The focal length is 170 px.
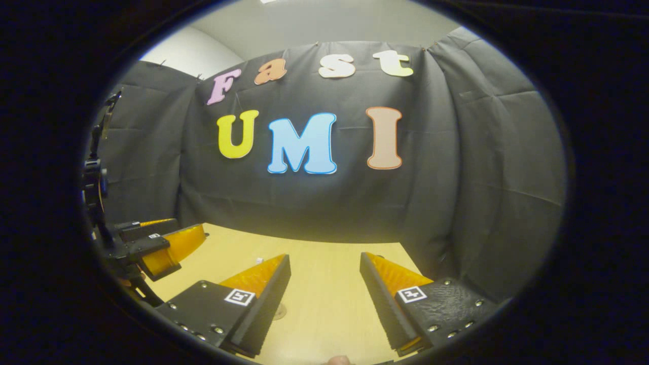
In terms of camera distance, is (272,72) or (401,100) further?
(272,72)

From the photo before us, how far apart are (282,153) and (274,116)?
238mm

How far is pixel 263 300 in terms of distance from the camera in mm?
69

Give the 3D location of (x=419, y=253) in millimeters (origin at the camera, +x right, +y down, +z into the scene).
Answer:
(424, 338, 587)

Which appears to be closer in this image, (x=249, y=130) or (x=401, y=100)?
(x=401, y=100)

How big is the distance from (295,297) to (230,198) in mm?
730

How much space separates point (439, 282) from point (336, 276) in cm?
43.8

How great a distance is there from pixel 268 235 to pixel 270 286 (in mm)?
779

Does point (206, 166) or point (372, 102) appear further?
point (206, 166)

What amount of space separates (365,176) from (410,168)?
202 mm

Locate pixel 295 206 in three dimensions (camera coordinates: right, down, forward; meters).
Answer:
(-0.136, 0.102, 0.749)

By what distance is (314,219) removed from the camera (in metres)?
0.74

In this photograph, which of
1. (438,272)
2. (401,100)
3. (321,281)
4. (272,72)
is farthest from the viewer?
(272,72)

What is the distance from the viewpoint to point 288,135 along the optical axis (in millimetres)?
727

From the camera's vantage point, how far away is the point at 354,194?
2.237 feet

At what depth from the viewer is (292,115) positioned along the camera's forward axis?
71.4cm

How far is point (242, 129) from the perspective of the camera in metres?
0.78

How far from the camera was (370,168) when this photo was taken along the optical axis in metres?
0.66

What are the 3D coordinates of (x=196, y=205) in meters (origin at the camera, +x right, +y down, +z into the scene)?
(-0.911, 0.147, 0.890)

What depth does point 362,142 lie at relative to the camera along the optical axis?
2.131 feet

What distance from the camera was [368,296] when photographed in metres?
0.33

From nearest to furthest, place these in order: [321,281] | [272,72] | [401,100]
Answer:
[321,281] < [401,100] < [272,72]

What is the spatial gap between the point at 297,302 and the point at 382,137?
0.71 meters
